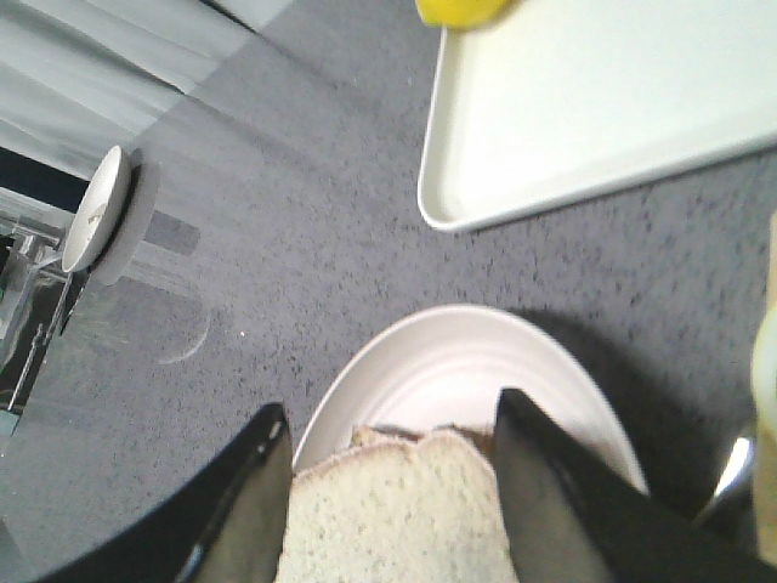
* **gripper line-up move for the white rectangular tray at (567, 102) (cm; positive means right and down):** (7.8, -5.0)
* **jaw tip to the plate at (432, 371) distance (cm):** 14.5
* **fingertip plane to the white rectangular tray at (567, 102) (cm):** 18.2
